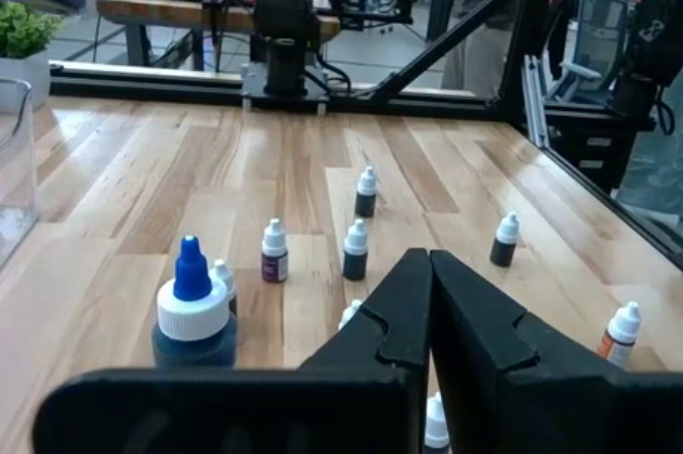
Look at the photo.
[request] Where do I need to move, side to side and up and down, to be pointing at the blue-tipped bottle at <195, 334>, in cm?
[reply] 8.9 to the left, then 6.3 down
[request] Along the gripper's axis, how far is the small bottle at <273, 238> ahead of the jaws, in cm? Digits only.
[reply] 21.8
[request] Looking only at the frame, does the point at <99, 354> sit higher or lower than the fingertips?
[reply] lower
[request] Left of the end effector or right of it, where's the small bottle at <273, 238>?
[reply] left
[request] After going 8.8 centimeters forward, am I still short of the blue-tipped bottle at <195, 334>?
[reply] no
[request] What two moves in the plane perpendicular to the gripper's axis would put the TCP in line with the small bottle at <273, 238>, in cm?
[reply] 9.6 to the left, then 9.4 down
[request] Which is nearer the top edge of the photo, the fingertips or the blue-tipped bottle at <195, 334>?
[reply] the fingertips
